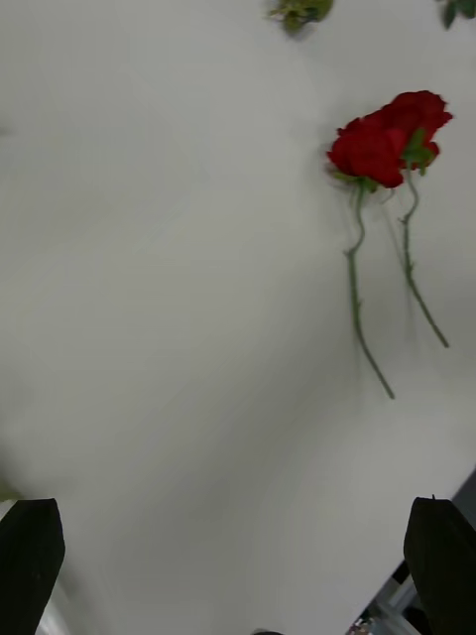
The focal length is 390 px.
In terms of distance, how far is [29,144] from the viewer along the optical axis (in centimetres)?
30.3

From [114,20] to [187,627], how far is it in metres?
0.530

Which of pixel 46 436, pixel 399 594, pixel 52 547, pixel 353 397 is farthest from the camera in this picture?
pixel 399 594

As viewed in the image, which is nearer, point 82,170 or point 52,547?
point 52,547

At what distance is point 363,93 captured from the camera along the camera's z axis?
0.485m

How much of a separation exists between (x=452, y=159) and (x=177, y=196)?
17.15 inches

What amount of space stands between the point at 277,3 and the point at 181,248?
12.56 inches

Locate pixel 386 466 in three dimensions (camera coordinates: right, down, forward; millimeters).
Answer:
(170, 168, 436)

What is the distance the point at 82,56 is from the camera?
0.329 meters

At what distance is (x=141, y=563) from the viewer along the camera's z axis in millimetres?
307

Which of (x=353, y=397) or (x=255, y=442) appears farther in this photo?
(x=353, y=397)

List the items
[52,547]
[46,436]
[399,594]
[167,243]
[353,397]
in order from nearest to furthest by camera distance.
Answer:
[52,547]
[46,436]
[167,243]
[353,397]
[399,594]

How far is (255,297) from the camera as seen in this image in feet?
1.248

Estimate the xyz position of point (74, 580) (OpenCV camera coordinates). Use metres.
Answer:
(-0.119, 0.196, 0.285)

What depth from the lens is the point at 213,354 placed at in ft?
1.163

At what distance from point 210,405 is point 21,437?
0.150 metres

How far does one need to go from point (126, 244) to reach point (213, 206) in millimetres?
93

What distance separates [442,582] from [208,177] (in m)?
0.354

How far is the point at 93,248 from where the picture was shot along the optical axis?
1.038 ft

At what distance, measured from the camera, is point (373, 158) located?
40.3 cm

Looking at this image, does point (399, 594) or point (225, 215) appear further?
point (399, 594)

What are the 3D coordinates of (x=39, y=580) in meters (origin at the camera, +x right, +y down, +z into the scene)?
(-0.046, 0.061, 0.089)

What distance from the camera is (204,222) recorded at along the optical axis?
1.195 feet
